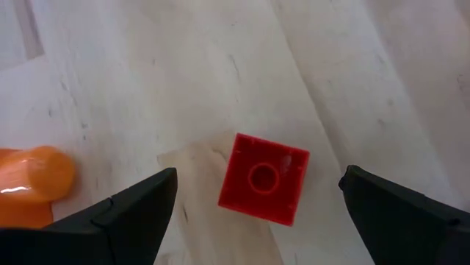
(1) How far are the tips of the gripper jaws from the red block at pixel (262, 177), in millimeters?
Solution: approx. 8 millimeters
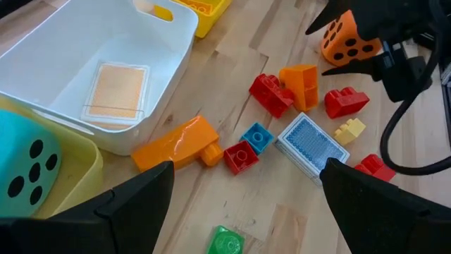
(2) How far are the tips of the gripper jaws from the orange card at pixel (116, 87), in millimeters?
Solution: approx. 238 millimeters
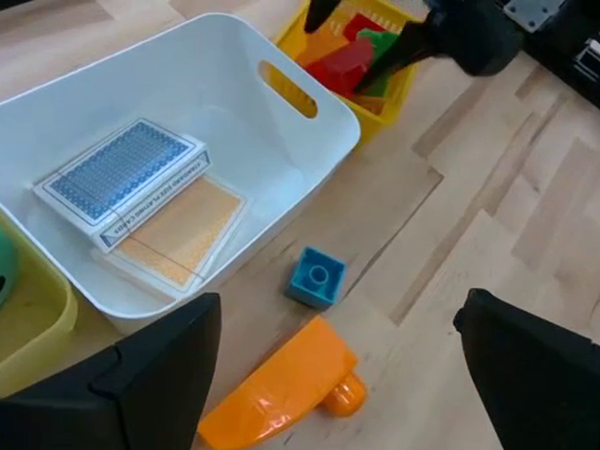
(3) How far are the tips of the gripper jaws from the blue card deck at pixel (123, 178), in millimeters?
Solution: approx. 196 millimeters
